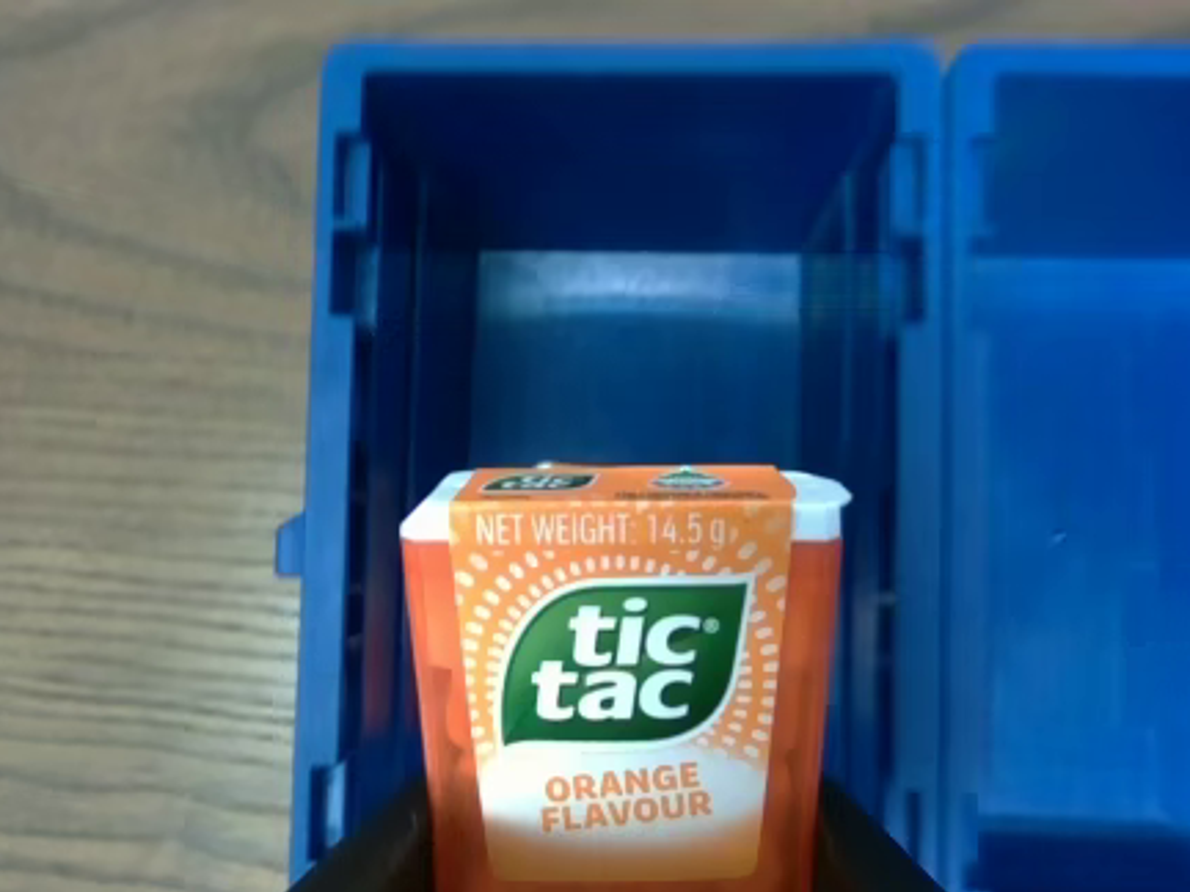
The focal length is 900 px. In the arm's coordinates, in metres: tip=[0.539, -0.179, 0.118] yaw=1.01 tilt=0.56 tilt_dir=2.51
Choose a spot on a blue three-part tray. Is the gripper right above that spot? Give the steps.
Blue three-part tray: pixel (626, 114)
Where the gripper would land: (608, 828)
Gap right in the picture ≈ 0.000 m
Gap up in the picture ≈ 0.107 m
Picture right, in the arm's axes = (cos(yaw), sin(yaw)) = (cos(1.01), sin(1.01)) = (0.532, 0.847)
Picture up, in the arm's axes = (-sin(yaw), cos(yaw)) = (-0.847, 0.532)
Move = gap right × picture right + gap up × picture up = 0.000 × (0.532, 0.847) + 0.107 × (-0.847, 0.532) = (-0.091, 0.057) m
New position = tip + move = (0.539, -0.179) + (-0.091, 0.057) = (0.448, -0.122) m
Distance to move = √((-0.091)² + 0.057²) = 0.107 m
Lined up (within 0.02 m)? 0.107 ≥ 0.02, so no
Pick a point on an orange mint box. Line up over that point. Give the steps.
Orange mint box: pixel (632, 700)
Where the gripper would land: (608, 828)
Gap right in the picture ≈ 0.002 m
Gap up in the picture ≈ 0.017 m
Picture right, in the arm's axes = (cos(yaw), sin(yaw)) = (cos(1.01), sin(1.01)) = (0.532, 0.847)
Picture up, in the arm's axes = (-sin(yaw), cos(yaw)) = (-0.847, 0.532)
Move = gap right × picture right + gap up × picture up = 0.002 × (0.532, 0.847) + 0.017 × (-0.847, 0.532) = (-0.013, 0.011) m
New position = tip + move = (0.539, -0.179) + (-0.013, 0.011) = (0.526, -0.168) m
Distance to move = √((-0.013)² + 0.011²) = 0.017 m
Lined up before the move (within 0.02 m)? 0.017 < 0.02, so yes
